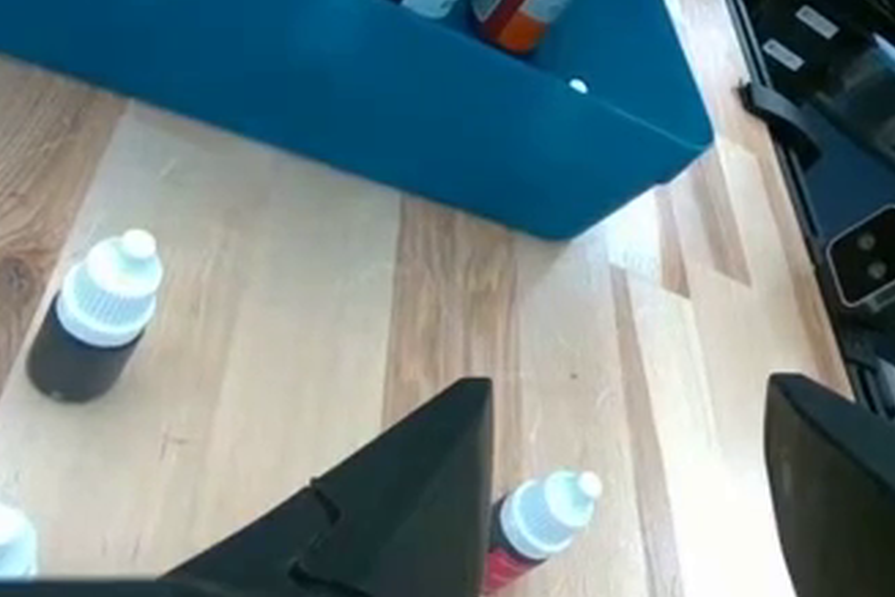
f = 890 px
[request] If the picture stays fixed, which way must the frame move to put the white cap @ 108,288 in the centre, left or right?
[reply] Left.
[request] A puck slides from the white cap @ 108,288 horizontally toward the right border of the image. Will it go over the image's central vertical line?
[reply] Yes.
